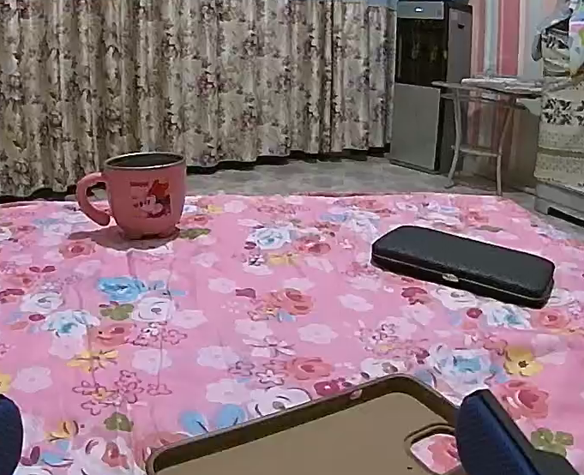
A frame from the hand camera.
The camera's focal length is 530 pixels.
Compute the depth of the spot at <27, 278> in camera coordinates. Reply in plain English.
In this image, the depth of the spot at <27, 278> is roughly 1.3 ft.
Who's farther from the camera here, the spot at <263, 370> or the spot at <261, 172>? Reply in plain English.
Comparing how far the spot at <263, 370> and the spot at <261, 172> are from the camera, the farther is the spot at <261, 172>.
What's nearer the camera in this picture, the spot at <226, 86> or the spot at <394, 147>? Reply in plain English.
Of the two, the spot at <226, 86> and the spot at <394, 147>, the one nearest the camera is the spot at <226, 86>.
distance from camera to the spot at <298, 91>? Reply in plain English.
The camera depth at the spot at <298, 91> is 9.7 ft.
